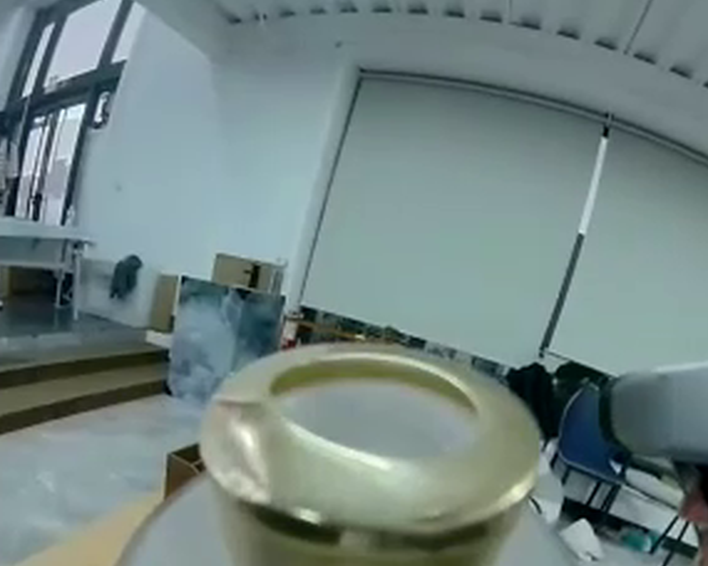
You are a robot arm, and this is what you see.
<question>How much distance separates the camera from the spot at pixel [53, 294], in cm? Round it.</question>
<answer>About 311 centimeters from the camera.</answer>
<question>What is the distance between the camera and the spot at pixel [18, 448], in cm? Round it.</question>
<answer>That's 113 centimeters.</answer>
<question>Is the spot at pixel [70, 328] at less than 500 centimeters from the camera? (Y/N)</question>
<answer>Y</answer>
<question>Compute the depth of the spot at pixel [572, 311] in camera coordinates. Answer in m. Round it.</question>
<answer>Roughly 2.22 meters.</answer>
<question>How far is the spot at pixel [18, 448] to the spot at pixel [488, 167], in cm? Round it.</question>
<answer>Approximately 293 centimeters.</answer>
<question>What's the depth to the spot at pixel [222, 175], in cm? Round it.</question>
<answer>I'd estimate 278 centimeters.</answer>
